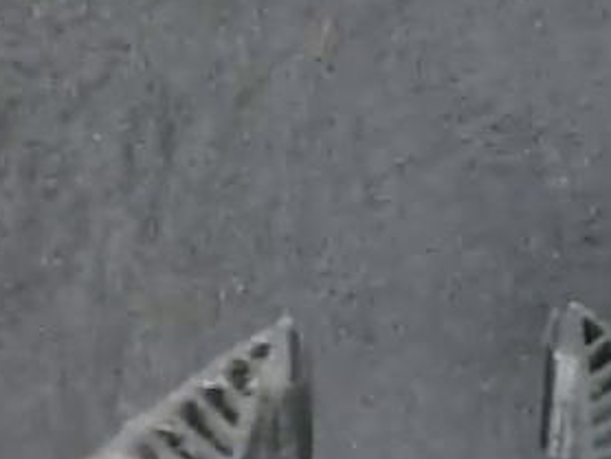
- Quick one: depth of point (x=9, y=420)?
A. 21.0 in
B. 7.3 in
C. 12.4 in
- B.
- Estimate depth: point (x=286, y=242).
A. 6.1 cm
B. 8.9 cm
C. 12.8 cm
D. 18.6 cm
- D.
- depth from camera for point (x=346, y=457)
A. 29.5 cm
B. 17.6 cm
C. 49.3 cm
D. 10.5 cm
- B.
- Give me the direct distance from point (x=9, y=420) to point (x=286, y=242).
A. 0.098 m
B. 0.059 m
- B.
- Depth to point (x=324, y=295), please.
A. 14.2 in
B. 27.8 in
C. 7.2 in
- C.
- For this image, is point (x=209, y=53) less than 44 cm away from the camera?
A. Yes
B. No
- A.
